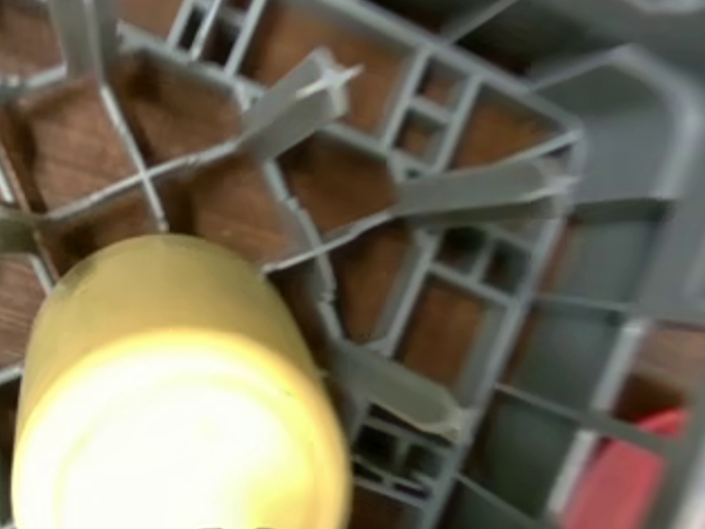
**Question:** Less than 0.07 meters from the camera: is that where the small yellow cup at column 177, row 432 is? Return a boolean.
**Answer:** False

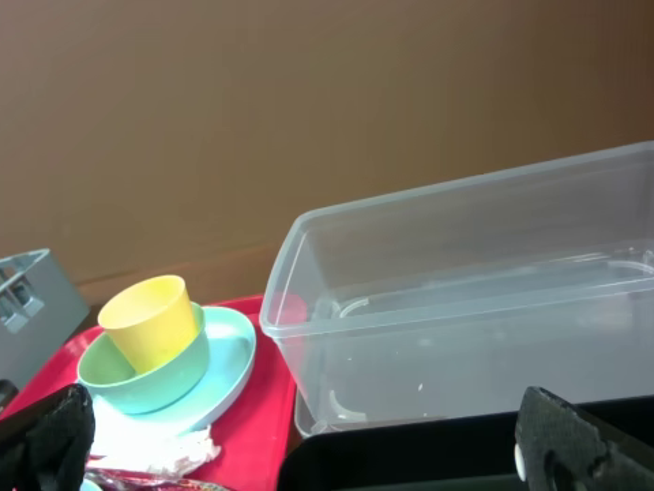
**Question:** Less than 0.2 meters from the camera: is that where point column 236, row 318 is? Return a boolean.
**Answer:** False

